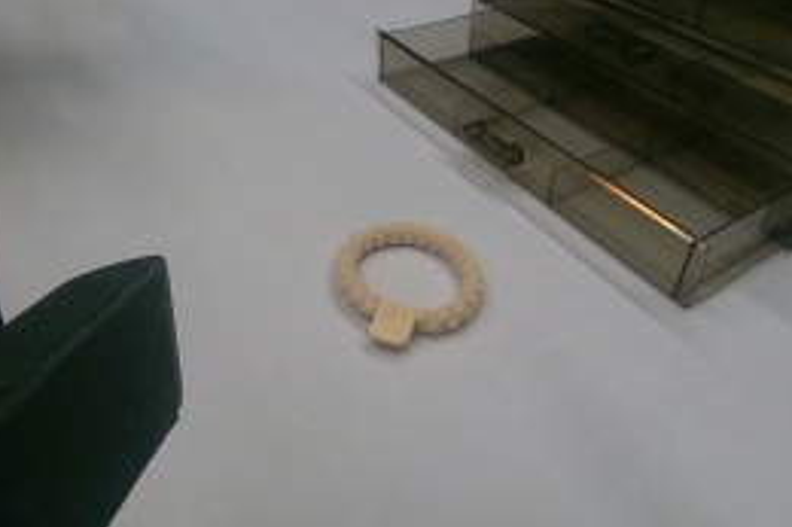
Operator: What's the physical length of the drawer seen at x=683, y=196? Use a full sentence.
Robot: The real-world length of the drawer seen at x=683, y=196 comes to approximately 22.3 cm.
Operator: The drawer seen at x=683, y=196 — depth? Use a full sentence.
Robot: Looking through the camera, the drawer seen at x=683, y=196 is about 30.7 cm away.
